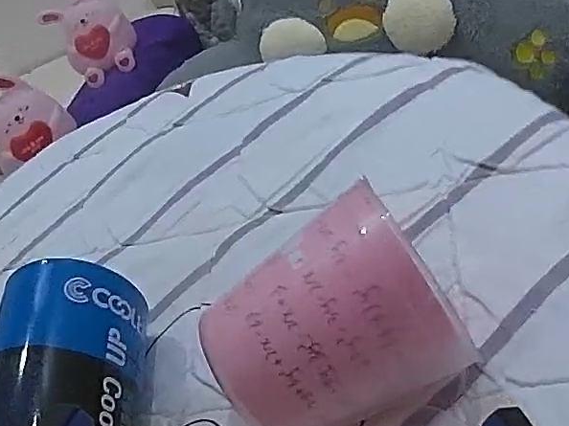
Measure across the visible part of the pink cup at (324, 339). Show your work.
Real size: about 6.6 cm
Opposite edges: (231, 403), (425, 270)
Apparent size = sqrt((425 - 231)^2 + (403 - 270)^2) = 235 px
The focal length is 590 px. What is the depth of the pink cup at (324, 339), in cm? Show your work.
Depth = focal length * real size / apparent size = 590 * 6.6 / 235 = 16.6 cm
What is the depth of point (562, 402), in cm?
16.4
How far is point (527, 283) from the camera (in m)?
0.195
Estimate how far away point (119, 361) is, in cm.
20.8
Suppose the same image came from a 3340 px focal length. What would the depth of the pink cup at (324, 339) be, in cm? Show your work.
Depth = focal length * real size / apparent size = 3340 * 6.6 / 235 = 93.8 cm
